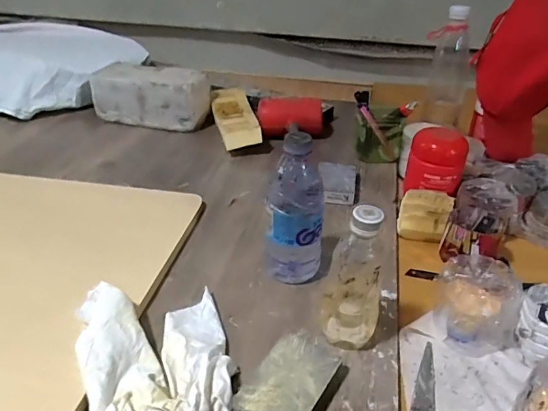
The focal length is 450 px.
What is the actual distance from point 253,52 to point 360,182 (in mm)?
703

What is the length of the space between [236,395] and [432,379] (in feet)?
0.675

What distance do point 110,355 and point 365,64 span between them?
104.2 cm

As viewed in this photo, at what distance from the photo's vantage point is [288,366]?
44.5cm

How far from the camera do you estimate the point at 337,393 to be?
446 millimetres

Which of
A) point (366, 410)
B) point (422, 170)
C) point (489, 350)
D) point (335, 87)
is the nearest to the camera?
point (366, 410)

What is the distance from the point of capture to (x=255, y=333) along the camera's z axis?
0.510 m

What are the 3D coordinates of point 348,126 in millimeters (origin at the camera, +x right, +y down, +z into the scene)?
(167, -177, 987)

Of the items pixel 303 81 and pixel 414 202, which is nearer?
pixel 414 202

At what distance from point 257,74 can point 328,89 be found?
0.242 meters

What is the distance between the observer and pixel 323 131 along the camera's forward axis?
35.59 inches

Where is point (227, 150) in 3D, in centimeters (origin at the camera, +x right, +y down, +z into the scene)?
(-8.8, -10.4, 85.6)

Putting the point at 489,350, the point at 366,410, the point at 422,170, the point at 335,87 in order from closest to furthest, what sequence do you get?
the point at 366,410 → the point at 489,350 → the point at 422,170 → the point at 335,87

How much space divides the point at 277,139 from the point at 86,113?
423 millimetres

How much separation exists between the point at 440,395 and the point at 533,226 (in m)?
0.345

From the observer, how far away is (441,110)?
2.575 feet

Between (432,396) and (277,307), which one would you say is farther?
(277,307)

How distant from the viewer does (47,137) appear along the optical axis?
906mm

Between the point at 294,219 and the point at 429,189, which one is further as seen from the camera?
the point at 429,189

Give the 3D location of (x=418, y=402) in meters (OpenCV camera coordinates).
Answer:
(0.141, 0.193, 0.431)

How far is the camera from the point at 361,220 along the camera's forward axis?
1.347 feet

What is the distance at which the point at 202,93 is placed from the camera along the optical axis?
36.44 inches

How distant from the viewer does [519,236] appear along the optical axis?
676mm
